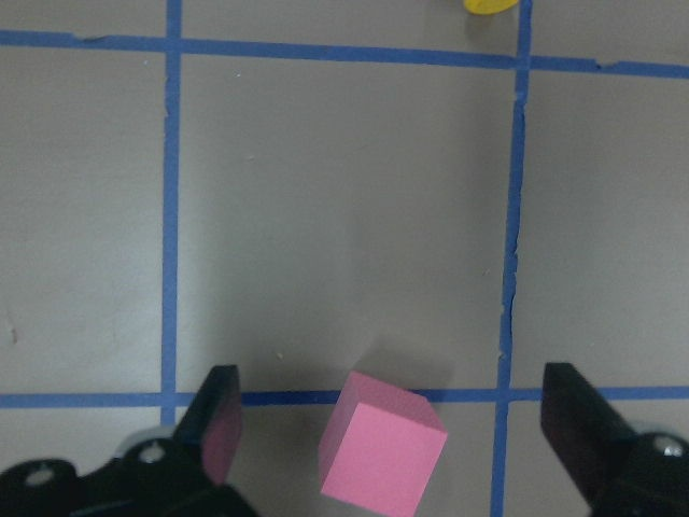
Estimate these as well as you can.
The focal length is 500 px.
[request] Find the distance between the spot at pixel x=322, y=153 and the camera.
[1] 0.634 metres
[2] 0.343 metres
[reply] [2] 0.343 metres
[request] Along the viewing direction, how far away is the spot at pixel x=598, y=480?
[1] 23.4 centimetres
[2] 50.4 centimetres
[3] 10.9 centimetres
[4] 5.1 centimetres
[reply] [3] 10.9 centimetres
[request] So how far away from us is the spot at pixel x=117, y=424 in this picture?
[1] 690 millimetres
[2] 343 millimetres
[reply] [2] 343 millimetres
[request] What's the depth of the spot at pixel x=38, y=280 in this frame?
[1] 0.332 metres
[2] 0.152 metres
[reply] [1] 0.332 metres
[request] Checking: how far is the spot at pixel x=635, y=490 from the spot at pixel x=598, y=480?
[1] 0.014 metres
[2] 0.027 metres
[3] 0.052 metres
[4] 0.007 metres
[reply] [2] 0.027 metres
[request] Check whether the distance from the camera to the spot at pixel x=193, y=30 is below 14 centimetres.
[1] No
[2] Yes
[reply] [1] No
